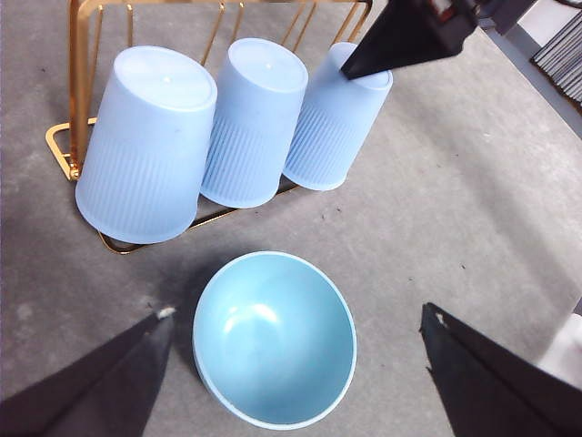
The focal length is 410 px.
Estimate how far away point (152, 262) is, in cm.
33.3
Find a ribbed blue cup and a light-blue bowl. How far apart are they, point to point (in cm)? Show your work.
Ribbed blue cup: pixel (138, 187), depth ≈ 25.5 cm
Light-blue bowl: pixel (274, 336), depth ≈ 33.1 cm
Gap in the image plane ≈ 13.8 cm
Depth gap = 33.1 − 25.5 = 7.6 cm
Total distance = √(gap in the image plane² + depth gap²) = √(13.8² + 7.6²) = 15.8 cm
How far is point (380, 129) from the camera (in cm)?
55.3
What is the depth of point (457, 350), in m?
0.096
